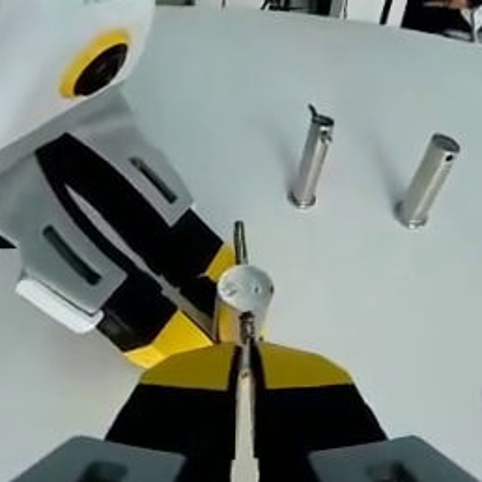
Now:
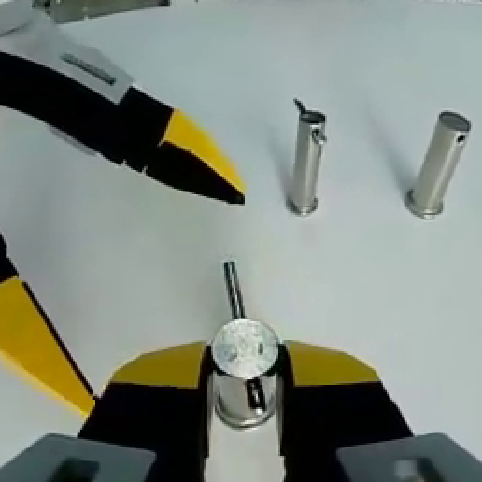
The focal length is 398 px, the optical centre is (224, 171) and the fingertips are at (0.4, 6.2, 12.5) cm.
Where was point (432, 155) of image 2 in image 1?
[422, 172]
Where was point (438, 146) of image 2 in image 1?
[428, 164]
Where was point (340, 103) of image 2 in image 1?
[348, 118]
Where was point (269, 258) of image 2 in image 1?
[268, 240]
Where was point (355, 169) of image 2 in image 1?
[352, 176]
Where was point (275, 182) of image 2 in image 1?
[280, 176]
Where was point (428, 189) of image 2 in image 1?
[416, 202]
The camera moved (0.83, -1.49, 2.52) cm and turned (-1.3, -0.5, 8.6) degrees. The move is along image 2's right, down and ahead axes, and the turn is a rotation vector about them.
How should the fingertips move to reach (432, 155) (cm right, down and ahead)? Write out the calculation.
Same point in image 1: (422, 172)
Lens distortion: too large to triangulate
Estimated depth ~ 19.9 cm
Right of the camera ~ 11.5 cm
Down from the camera ~ -0.9 cm
From the fingertips = (right, down, depth) - fingertips = (11.5, -0.9, 19.9) - (0.4, 6.2, 12.5) = (11.1, -7.1, 7.4) cm
Between the fingers? no
